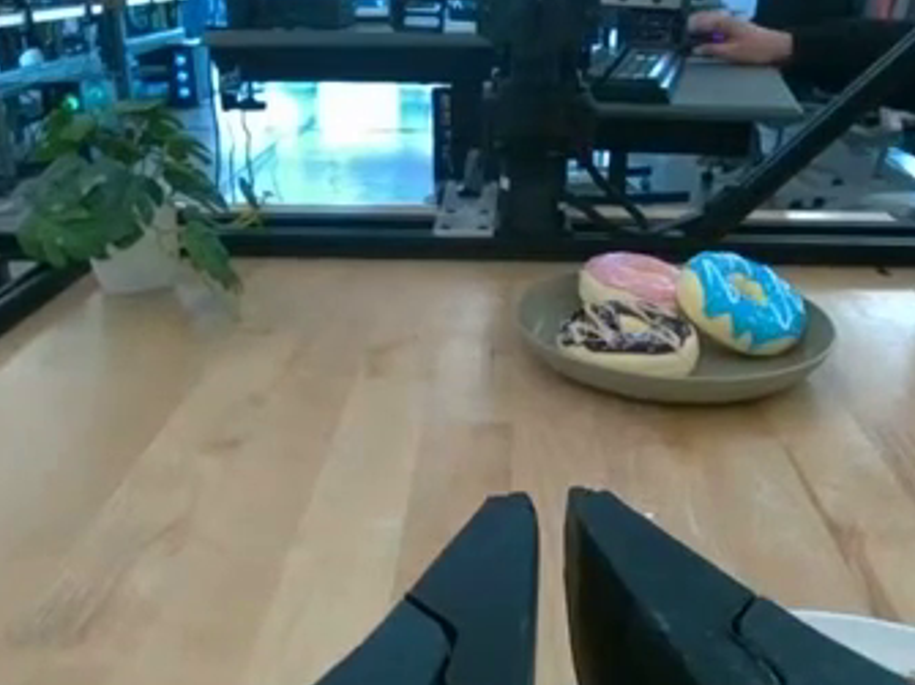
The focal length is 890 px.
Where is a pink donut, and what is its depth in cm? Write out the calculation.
Position in the image: (624, 277)
Edge pixels: (580, 276), (675, 285)
Size in pixels = √((675 - 580)² + (285 - 276)²) = 95 px
Real size ≈ 6.5 cm
Distance from the camera = focal length × real size / size in pixels = 890 × 6.5 / 95 = 60.9 cm
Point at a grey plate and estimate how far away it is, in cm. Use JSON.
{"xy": [733, 377], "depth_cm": 51.1}
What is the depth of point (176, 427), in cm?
50.5
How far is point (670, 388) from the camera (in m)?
0.513
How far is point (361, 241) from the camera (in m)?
0.785
